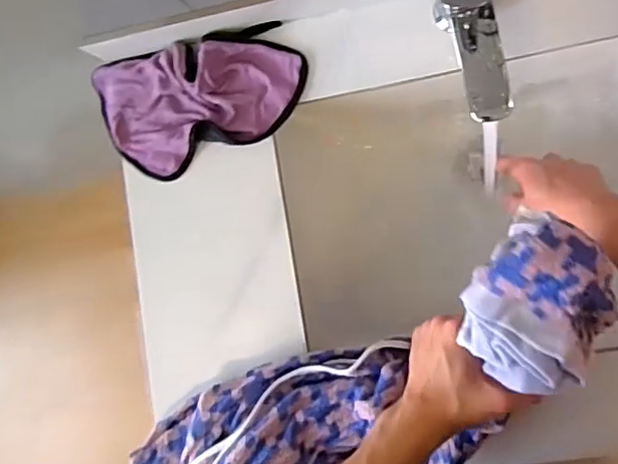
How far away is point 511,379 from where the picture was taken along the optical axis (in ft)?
1.447

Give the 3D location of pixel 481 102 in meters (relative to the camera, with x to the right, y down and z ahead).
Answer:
(0.142, -0.106, 0.462)

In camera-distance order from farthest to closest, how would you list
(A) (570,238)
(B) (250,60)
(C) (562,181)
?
1. (B) (250,60)
2. (C) (562,181)
3. (A) (570,238)

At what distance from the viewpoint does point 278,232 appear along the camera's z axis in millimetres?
635

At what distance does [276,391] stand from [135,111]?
33.8 cm

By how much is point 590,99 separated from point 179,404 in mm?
560

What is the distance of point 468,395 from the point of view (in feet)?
1.645

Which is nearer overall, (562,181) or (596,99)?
(562,181)

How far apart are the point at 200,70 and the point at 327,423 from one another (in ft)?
1.235

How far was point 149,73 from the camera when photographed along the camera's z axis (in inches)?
25.43

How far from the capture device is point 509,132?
2.213 ft

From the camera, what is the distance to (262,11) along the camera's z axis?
0.616 meters

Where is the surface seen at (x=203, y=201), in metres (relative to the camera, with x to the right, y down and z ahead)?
(-0.117, -0.036, 0.656)

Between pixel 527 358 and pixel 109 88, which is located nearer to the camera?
pixel 527 358

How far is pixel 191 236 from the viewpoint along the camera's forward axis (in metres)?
0.664

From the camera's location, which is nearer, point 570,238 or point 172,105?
point 570,238

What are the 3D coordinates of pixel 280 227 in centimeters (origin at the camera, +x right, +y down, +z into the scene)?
(-3.0, -0.7, 63.5)

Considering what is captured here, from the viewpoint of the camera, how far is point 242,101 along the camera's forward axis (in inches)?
24.65

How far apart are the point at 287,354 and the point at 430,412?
0.174m

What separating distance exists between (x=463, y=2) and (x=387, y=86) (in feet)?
0.849

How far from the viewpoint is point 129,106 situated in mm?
657

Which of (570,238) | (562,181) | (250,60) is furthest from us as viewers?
(250,60)

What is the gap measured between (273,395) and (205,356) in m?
0.111
